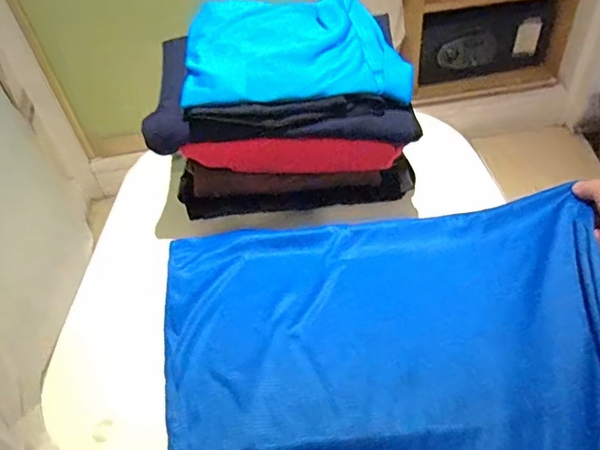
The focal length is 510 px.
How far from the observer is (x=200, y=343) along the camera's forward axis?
1.897 ft

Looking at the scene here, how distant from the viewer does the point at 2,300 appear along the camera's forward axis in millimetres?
1024

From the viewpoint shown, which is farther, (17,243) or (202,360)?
(17,243)

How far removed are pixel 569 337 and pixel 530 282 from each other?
0.071 m

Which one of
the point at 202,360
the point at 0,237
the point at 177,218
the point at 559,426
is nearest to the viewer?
the point at 559,426

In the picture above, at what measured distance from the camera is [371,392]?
522mm

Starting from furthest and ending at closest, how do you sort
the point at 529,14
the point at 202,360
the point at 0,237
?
the point at 529,14 > the point at 0,237 > the point at 202,360

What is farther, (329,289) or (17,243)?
(17,243)

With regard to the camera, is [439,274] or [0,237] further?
[0,237]

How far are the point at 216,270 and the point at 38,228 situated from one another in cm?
75.8

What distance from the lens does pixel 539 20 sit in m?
1.557

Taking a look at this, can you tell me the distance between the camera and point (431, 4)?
1.503 metres

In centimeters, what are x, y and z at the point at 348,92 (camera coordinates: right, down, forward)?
(5.5, -15.0, 57.7)

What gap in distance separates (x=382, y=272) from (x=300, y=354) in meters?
0.147

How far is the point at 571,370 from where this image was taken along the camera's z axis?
476mm

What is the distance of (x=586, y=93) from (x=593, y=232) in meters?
1.256

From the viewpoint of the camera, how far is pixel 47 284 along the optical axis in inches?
47.19

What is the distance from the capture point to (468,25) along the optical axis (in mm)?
1596

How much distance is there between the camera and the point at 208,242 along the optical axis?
684 millimetres

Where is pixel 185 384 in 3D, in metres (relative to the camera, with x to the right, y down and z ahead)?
(-0.120, 0.168, 0.544)

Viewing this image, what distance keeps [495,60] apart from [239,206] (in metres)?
1.286

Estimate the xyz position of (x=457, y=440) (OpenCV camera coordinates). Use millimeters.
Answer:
(149, 204, 482)

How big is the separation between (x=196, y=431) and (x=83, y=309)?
223mm
